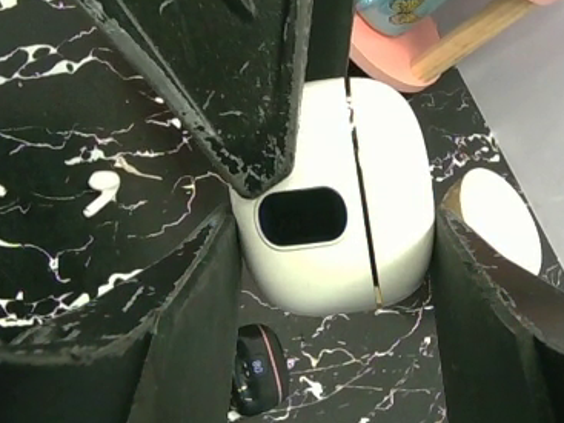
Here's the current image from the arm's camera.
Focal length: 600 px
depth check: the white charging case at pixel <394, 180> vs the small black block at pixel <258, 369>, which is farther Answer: small black block
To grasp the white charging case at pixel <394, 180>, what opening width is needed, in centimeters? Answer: 4.3
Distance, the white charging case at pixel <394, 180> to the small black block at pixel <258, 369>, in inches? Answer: 11.3
